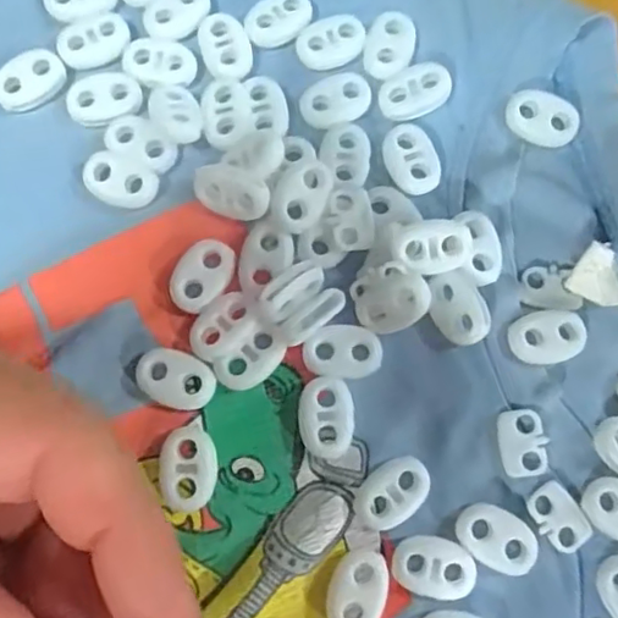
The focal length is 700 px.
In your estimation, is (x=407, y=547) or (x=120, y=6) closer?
(x=407, y=547)

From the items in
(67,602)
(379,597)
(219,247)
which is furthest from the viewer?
(219,247)

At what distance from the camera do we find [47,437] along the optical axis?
114 mm

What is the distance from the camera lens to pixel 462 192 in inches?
8.32

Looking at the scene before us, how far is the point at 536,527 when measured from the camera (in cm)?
18.9

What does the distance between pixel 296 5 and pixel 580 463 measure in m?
0.161

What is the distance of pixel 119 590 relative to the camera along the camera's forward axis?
0.379 feet

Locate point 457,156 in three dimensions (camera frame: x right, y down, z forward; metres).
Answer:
(0.045, -0.046, 0.214)

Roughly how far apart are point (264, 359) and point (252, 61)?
9.4cm

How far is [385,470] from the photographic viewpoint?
191 mm

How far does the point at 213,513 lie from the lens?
19.3 centimetres

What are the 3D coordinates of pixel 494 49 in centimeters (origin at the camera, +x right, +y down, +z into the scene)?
(5.8, -8.1, 21.9)

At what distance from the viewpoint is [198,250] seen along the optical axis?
20.4 cm

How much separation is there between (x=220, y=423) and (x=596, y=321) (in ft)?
0.371

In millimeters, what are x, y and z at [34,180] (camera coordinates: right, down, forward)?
(-82, -38, 213)

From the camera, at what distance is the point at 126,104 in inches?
8.39

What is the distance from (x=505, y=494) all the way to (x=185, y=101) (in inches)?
5.79

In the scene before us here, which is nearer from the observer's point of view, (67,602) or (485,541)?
(67,602)

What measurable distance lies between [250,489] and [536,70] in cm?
15.3

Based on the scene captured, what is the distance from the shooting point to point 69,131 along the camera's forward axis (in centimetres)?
21.7

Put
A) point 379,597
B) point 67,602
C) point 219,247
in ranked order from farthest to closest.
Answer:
point 219,247 > point 379,597 > point 67,602

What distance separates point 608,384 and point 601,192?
0.191 ft
